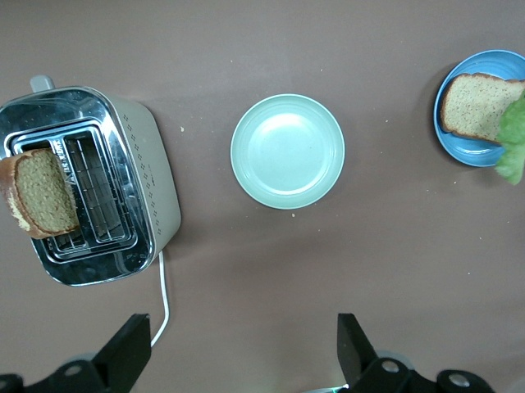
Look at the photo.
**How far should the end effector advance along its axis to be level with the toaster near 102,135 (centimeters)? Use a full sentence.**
Depth-wise, along the approach, the toaster near 102,135 lies in front of the fingers by 22.8 centimeters.

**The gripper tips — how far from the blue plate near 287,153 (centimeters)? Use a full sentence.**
Measured from the fingertips, the blue plate near 287,153 is 43.4 centimeters away.

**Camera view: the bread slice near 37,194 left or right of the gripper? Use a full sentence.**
The side of the gripper that the bread slice near 37,194 is on is the left.

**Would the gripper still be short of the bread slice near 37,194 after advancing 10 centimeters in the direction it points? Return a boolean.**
True

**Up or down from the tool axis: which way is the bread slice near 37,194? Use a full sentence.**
In the tool frame, the vertical direction toward the bread slice near 37,194 is up.

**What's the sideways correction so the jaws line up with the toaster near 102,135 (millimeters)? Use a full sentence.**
The TCP must translate sideways to align with the toaster near 102,135, by 186 millimeters left.

